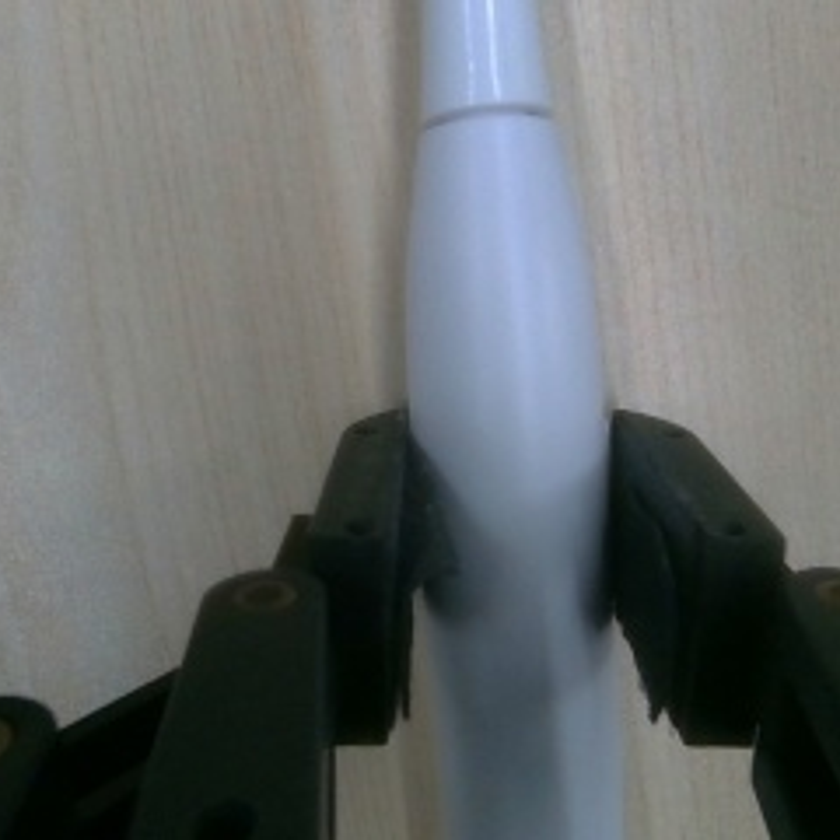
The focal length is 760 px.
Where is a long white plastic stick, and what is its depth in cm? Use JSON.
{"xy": [505, 344], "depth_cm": 8.4}
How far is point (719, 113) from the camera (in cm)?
10.6
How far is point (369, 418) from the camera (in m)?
0.108
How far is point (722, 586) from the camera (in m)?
0.070
